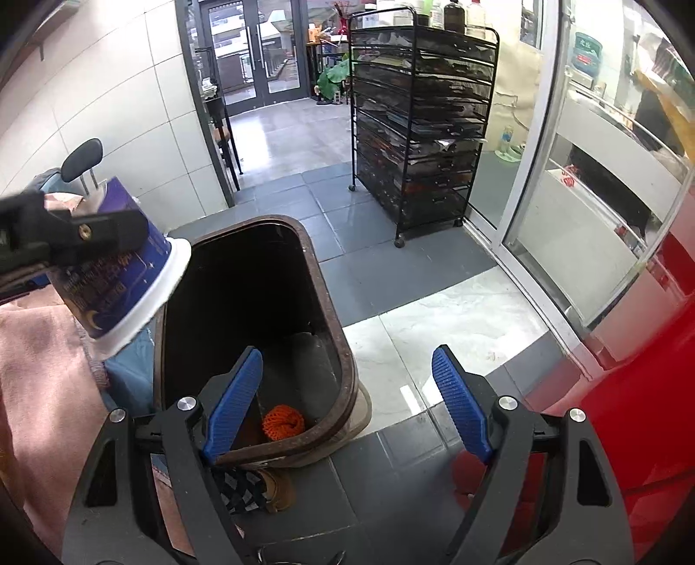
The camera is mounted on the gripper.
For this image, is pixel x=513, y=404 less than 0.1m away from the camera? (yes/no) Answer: Yes
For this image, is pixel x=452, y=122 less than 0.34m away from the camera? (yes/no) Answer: No
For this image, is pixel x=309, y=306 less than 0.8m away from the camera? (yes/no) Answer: Yes
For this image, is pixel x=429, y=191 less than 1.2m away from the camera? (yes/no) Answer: Yes
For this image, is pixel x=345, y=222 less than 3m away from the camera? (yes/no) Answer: Yes
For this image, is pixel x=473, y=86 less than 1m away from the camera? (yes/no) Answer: Yes
